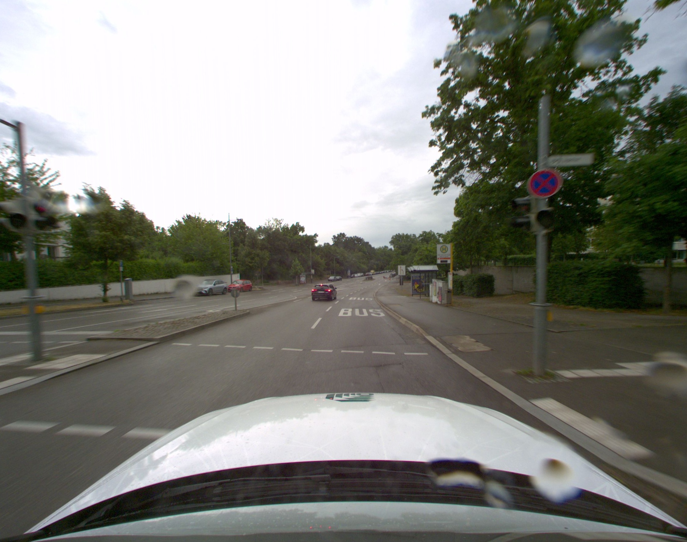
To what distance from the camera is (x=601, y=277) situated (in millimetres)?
10704

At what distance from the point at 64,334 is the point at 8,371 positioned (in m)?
4.56

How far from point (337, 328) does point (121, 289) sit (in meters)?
27.0

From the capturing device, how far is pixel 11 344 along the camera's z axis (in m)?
7.08

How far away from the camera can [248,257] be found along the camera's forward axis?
4281 cm

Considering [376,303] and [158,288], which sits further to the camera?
[158,288]

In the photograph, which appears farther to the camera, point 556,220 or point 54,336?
point 556,220

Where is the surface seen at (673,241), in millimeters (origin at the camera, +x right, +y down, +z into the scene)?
(10406, -891, 9237)

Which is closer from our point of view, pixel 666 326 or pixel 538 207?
pixel 666 326

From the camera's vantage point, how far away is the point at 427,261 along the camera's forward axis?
104 ft

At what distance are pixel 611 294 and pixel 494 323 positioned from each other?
5.25m

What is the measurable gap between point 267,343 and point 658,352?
7.67 meters

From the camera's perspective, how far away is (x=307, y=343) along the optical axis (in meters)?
7.12

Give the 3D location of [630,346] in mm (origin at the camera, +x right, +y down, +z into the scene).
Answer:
(5628, 1465, 5686)

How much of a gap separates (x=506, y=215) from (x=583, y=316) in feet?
26.9

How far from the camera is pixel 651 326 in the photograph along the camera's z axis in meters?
7.25

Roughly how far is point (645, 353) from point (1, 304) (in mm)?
29286

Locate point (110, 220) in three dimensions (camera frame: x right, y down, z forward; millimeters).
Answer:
(-14844, -3155, 18939)

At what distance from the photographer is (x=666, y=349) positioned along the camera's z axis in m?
5.34

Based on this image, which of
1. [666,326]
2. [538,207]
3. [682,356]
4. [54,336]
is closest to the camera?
[682,356]

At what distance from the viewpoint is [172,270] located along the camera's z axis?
34210mm

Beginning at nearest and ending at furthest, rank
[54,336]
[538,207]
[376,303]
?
[54,336] < [538,207] < [376,303]

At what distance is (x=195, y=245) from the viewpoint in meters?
40.6
